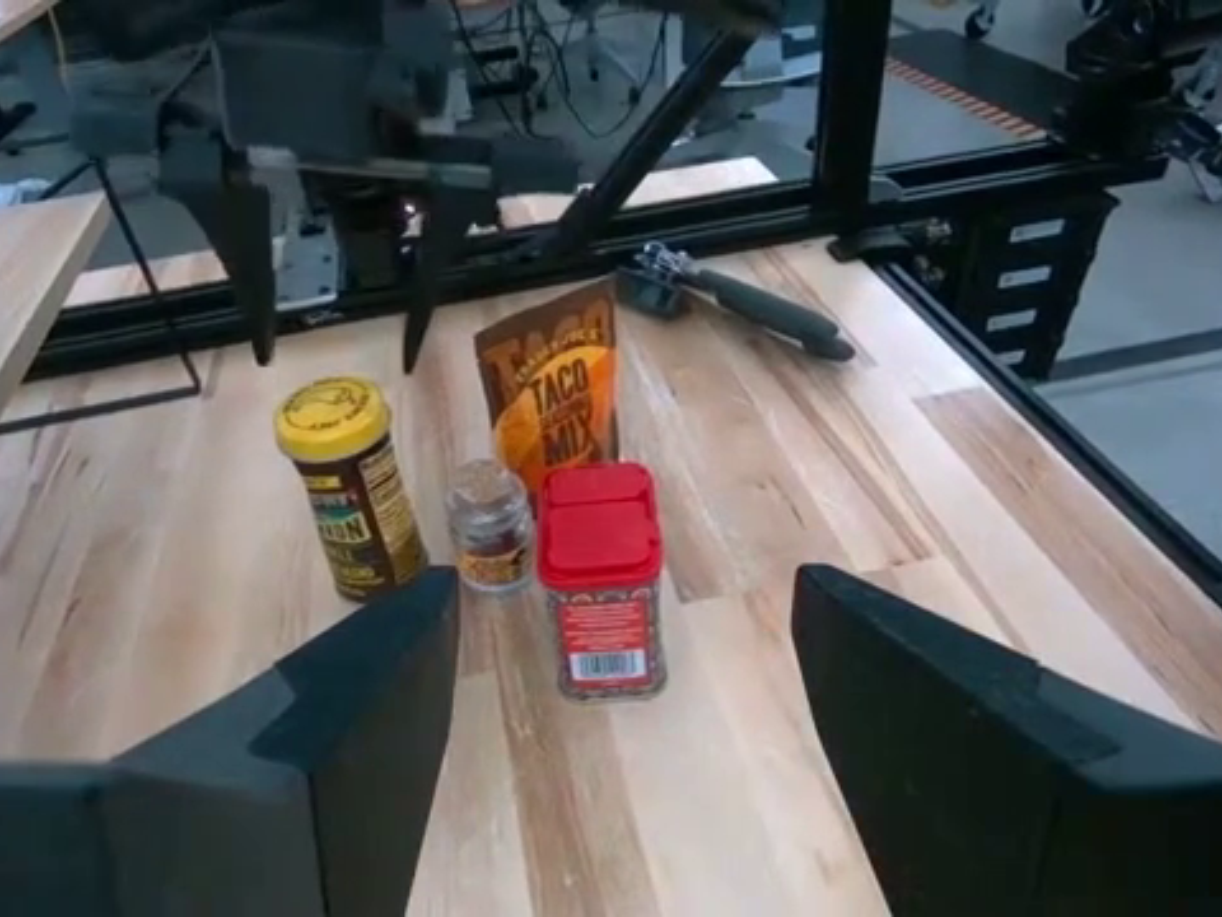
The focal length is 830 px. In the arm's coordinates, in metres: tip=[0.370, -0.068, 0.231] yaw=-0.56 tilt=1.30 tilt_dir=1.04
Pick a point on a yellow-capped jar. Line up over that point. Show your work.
Yellow-capped jar: at (334, 436)
Going straight down, the gripper lands: below the picture
Offset right in the picture ≈ -0.120 m
Offset up in the picture ≈ 0.213 m
Picture right, in the arm's axes = (cos(yaw), sin(yaw)) = (cos(-0.56), sin(-0.56)) = (0.847, -0.531)
Picture up, in the arm's axes = (-sin(yaw), cos(yaw)) = (0.531, 0.847)
Move = offset right · picture right + offset up · picture up = -0.120 · (0.847, -0.531) + 0.213 · (0.531, 0.847) = (0.011, 0.244) m
Goal = tip + move = (0.370, -0.068) + (0.011, 0.244) = (0.381, 0.176) m
Distance to move = √(0.011² + 0.244²) = 0.244 m
Already lined up (within 0.02 m)? 0.244 ≥ 0.02, so no
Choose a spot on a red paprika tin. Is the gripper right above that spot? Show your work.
Red paprika tin: at (599, 551)
Going straight down, the gripper lands: below the picture
Offset right in the picture ≈ -0.014 m
Offset up in the picture ≈ 0.159 m
Picture right, in the arm's axes = (cos(yaw), sin(yaw)) = (cos(-0.56), sin(-0.56)) = (0.847, -0.531)
Picture up, in the arm's axes = (-sin(yaw), cos(yaw)) = (0.531, 0.847)
Move = offset right · picture right + offset up · picture up = -0.014 · (0.847, -0.531) + 0.159 · (0.531, 0.847) = (0.073, 0.142) m
Goal = tip + move = (0.370, -0.068) + (0.073, 0.142) = (0.443, 0.074) m
Distance to move = √(0.073² + 0.142²) = 0.160 m
Lined up (within 0.02 m)? 0.160 ≥ 0.02, so no
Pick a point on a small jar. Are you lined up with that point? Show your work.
Small jar: at (487, 500)
Going straight down, the gripper lands: below the picture
Offset right in the picture ≈ -0.065 m
Offset up in the picture ≈ 0.222 m
Picture right, in the arm's axes = (cos(yaw), sin(yaw)) = (cos(-0.56), sin(-0.56)) = (0.847, -0.531)
Picture up, in the arm's axes = (-sin(yaw), cos(yaw)) = (0.531, 0.847)
Move = offset right · picture right + offset up · picture up = -0.065 · (0.847, -0.531) + 0.222 · (0.531, 0.847) = (0.063, 0.223) m
Goal = tip + move = (0.370, -0.068) + (0.063, 0.223) = (0.433, 0.155) m
Distance to move = √(0.063² + 0.223²) = 0.232 m
Lined up (within 0.02 m)? 0.232 ≥ 0.02, so no
